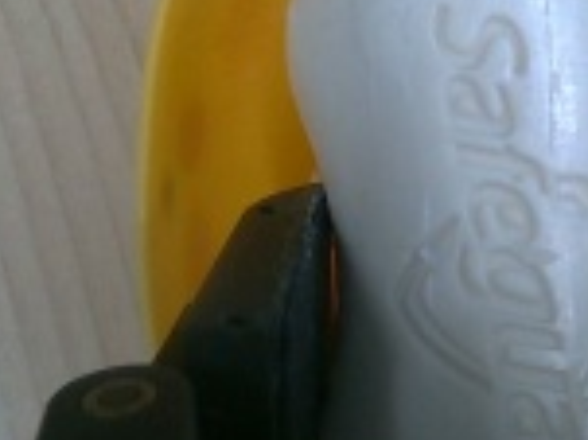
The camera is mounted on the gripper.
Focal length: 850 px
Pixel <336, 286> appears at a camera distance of 93 mm.
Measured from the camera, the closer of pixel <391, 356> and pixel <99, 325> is pixel <391, 356>.
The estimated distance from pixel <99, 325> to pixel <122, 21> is 54 mm.
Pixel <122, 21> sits 158 mm from the camera.
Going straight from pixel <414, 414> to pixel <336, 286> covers 18 mm.
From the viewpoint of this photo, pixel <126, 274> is 158 mm away.
